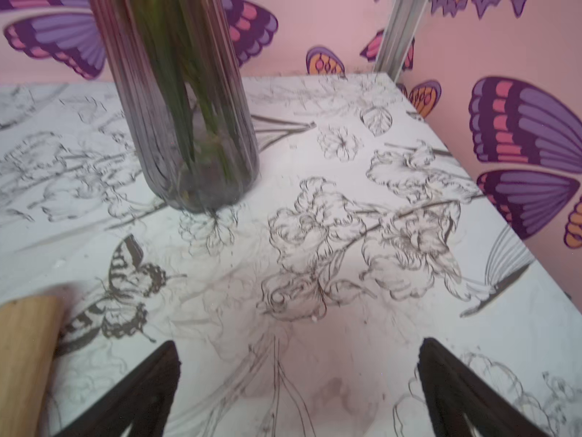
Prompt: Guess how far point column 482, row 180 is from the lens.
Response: The camera is 30.7 centimeters from point column 482, row 180.

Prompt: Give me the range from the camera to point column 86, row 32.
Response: Somewhere near 33.2 centimeters.

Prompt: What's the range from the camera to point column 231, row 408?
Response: I'd estimate 15.5 centimeters.

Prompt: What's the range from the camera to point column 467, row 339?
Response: Roughly 18.4 centimeters.

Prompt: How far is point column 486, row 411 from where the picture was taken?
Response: I'd estimate 6.3 centimeters.

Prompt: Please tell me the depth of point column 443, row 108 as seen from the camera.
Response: 35.4 centimeters or so.

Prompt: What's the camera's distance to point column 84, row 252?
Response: Point column 84, row 252 sits about 20.7 centimeters away.

